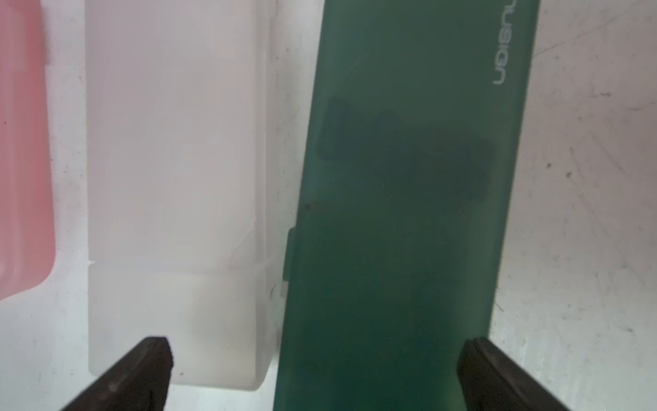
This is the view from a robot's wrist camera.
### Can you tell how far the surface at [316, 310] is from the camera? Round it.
Around 4 inches.

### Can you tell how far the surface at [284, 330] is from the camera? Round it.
Around 5 inches.

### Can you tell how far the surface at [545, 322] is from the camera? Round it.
Around 5 inches.

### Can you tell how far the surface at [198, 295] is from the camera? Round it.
Around 5 inches.

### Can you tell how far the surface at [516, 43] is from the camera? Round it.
Around 4 inches.

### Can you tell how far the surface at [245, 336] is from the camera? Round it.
Around 5 inches.

